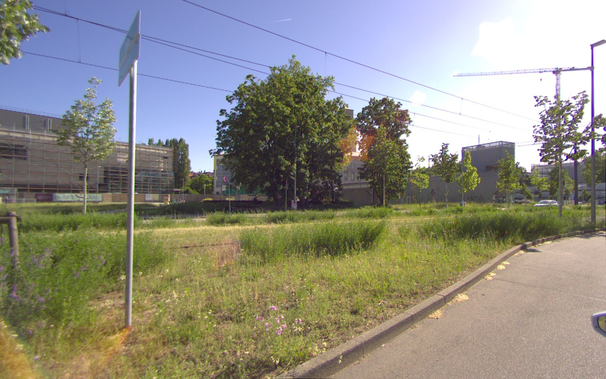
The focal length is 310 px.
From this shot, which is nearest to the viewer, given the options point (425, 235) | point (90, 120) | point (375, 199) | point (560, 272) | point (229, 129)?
point (560, 272)

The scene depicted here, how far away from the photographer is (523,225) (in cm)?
1145

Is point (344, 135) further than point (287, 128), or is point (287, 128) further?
point (344, 135)

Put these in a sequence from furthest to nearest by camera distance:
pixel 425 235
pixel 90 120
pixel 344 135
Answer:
pixel 344 135
pixel 90 120
pixel 425 235

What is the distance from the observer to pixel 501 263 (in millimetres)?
6830

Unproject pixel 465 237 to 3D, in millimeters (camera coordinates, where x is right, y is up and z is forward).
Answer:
(4416, -1204, 8596)

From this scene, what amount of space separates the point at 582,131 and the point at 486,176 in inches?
2237

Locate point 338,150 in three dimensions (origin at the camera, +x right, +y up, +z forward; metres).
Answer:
(4.59, 5.48, 42.80)

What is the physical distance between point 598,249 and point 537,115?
7632mm

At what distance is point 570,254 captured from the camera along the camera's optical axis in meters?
7.83

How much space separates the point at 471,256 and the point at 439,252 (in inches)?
25.6

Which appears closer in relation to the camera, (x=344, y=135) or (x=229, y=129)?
(x=229, y=129)

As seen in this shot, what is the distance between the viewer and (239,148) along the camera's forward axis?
1150 inches

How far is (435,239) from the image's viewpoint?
8.29m

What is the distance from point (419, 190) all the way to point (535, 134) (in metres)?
44.6

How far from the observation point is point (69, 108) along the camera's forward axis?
43.3 ft

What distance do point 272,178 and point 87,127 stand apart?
20812mm

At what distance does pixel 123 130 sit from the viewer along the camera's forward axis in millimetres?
3129

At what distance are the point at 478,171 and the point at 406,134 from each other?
2634 centimetres

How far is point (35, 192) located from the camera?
75373 mm

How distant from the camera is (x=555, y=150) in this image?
45.3 feet

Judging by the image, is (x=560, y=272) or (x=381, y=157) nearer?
(x=560, y=272)

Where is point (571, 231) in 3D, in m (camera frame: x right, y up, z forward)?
(10.58, -1.53, 12.38)
